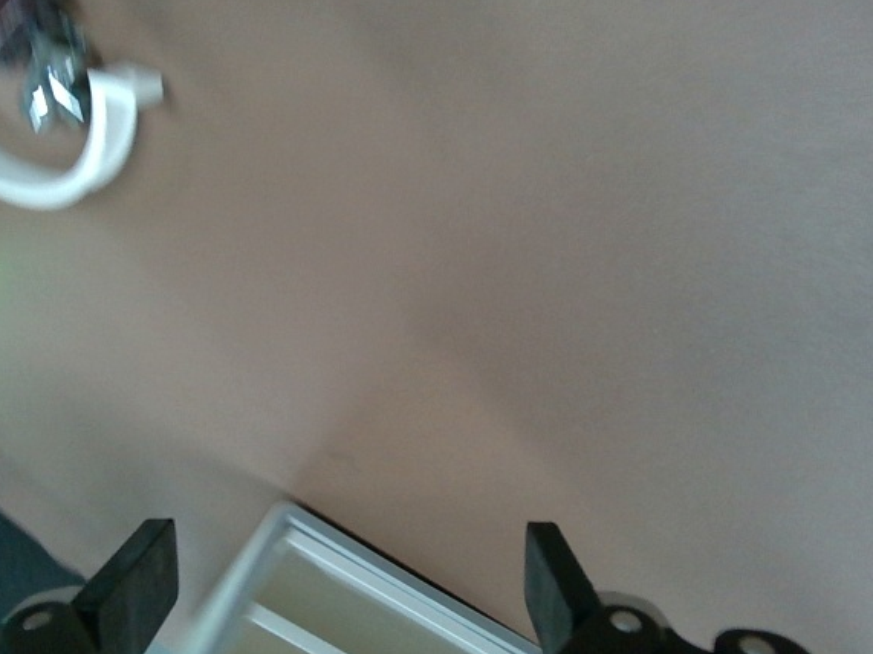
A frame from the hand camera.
Projected onto the approach axis, the distance from the fingertips to the white curved strip comes to 5.5 inches.
The lateral shift required before the jaws line up with the white curved strip is 4.7 inches to the left.
The TCP, moving up or down in the tool frame to center on the white curved strip, needs to go 6.7 inches up.
